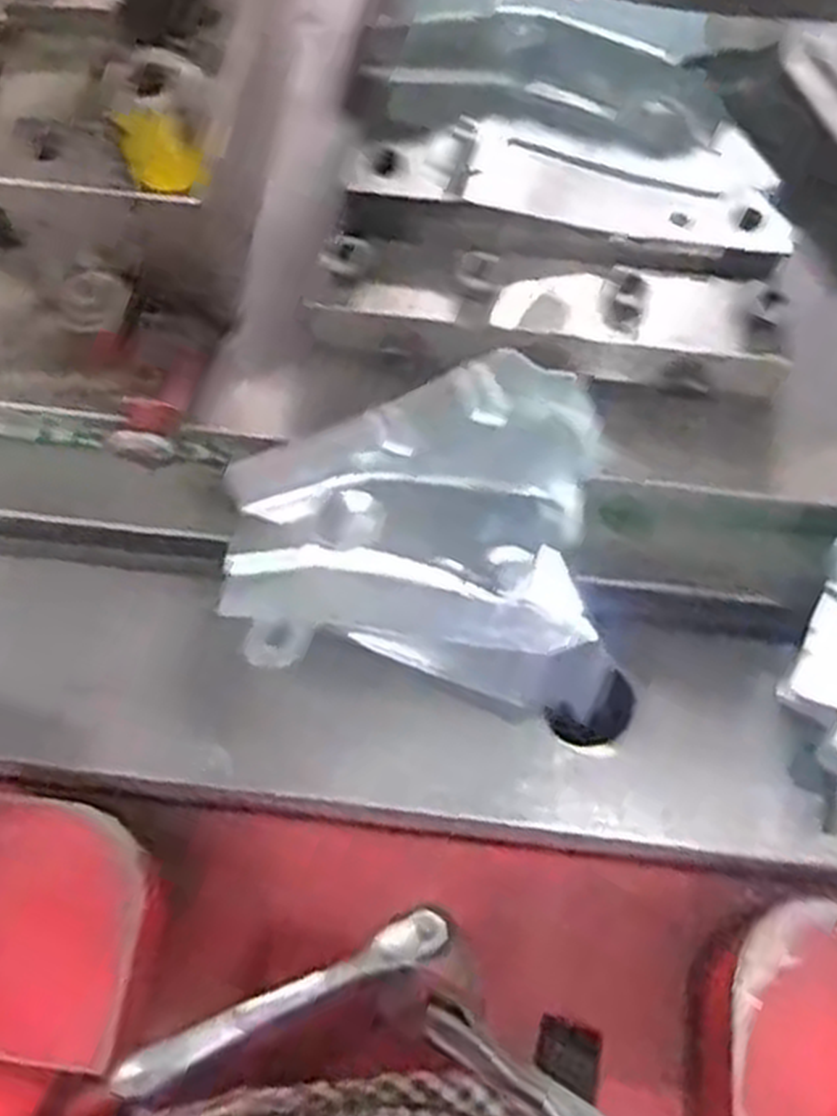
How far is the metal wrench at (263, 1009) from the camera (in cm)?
54.8
